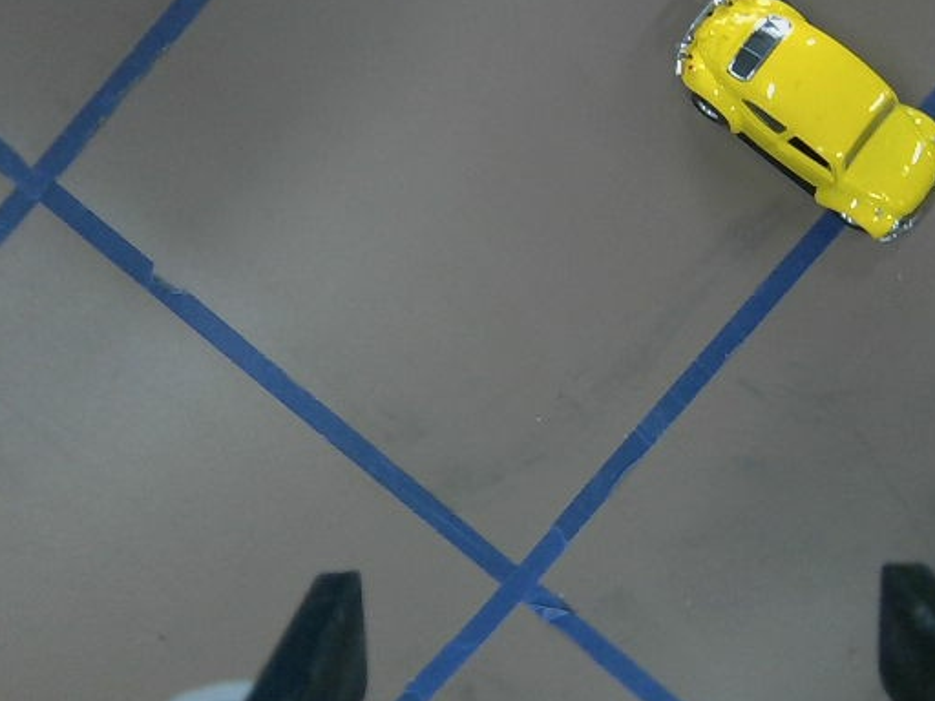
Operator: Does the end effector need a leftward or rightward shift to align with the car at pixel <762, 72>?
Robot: right
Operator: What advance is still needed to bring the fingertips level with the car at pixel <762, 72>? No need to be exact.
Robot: 15 centimeters
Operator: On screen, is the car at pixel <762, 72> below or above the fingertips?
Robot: above
